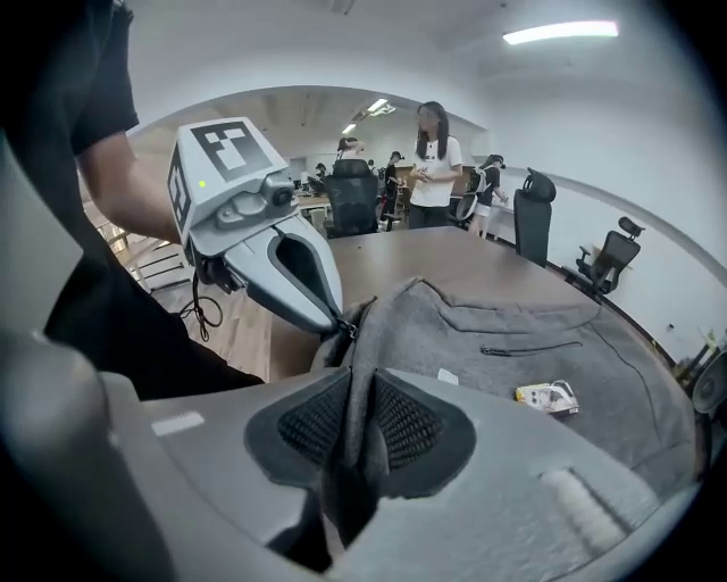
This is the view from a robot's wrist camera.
- So how far away from us is the spot at pixel (241, 351) in this picture?
- About 100.6cm
- How far into the scene is the spot at pixel (293, 299), counting from the camera?
- About 12.7cm
- camera-to-spot at pixel (484, 159) minus camera-to-spot at pixel (299, 276)?
- About 218.4cm
- The spot at pixel (467, 327) or the spot at pixel (335, 256), farther from camera?
- The spot at pixel (335, 256)
- In this picture, how far from the camera is the spot at pixel (225, 181)?
- About 8.5cm
